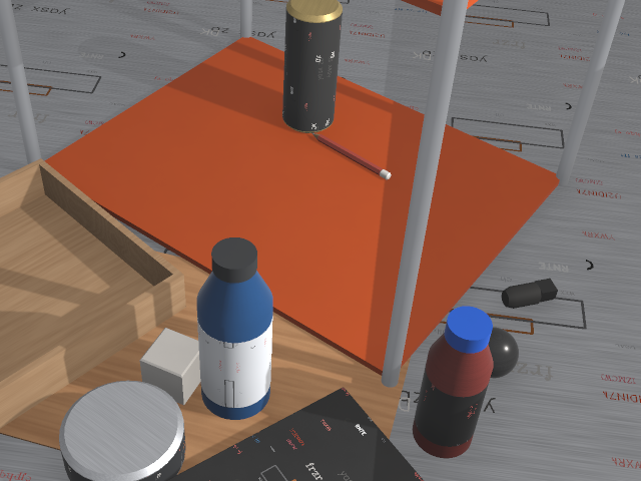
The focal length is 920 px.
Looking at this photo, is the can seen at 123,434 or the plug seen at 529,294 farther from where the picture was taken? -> plug
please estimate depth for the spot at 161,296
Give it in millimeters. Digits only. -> 731
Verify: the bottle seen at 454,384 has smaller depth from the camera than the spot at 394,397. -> yep
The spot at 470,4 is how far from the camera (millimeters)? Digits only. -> 514
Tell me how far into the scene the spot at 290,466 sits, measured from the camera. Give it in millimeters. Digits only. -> 641
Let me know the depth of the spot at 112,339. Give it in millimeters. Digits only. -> 713
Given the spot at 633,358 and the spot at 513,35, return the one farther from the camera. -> spot at 513,35
